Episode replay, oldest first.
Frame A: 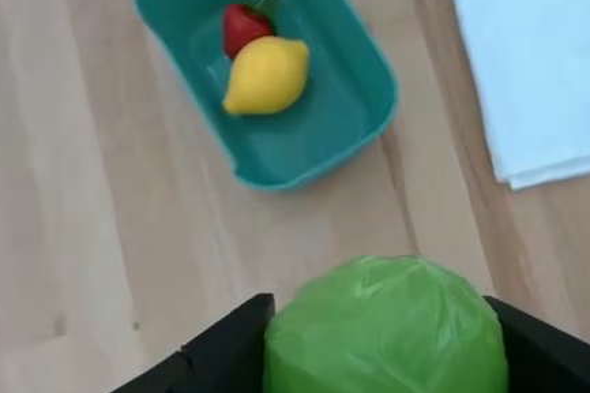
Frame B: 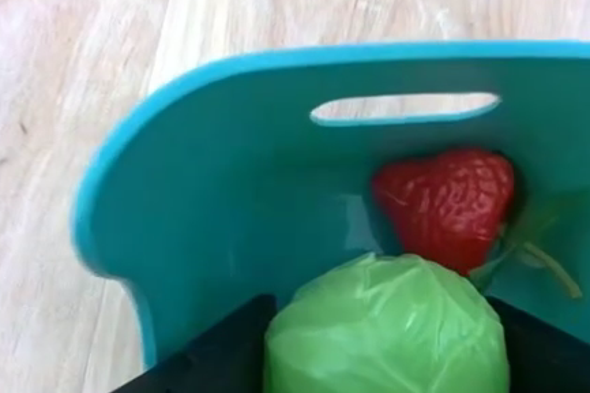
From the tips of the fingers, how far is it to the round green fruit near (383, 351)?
~0.039 m.

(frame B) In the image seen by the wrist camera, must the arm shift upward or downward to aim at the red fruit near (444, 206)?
Up.

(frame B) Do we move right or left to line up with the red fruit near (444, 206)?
Right.

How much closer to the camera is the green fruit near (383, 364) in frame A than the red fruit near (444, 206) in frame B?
0.027 m.

